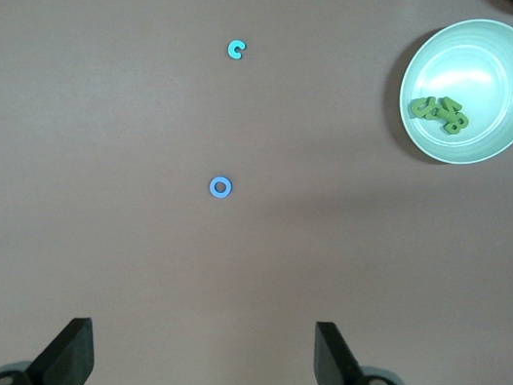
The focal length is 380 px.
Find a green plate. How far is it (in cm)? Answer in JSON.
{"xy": [480, 63], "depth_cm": 54.0}
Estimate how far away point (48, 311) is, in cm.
63.6
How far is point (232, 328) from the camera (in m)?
0.64
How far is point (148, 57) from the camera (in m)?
0.55
